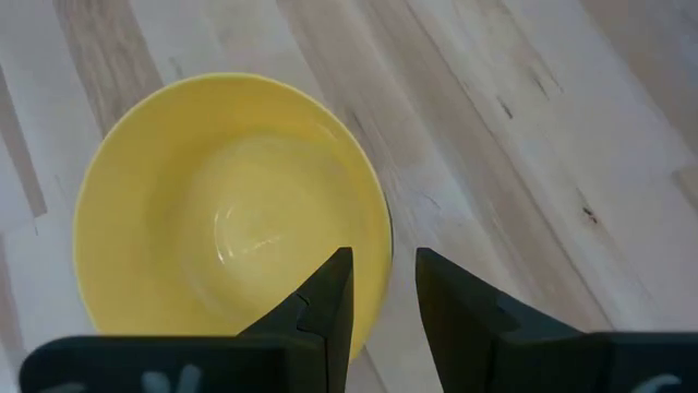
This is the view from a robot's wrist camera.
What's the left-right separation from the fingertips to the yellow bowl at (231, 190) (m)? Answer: left by 0.068 meters
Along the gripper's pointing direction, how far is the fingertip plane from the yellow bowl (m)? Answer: 0.068 meters
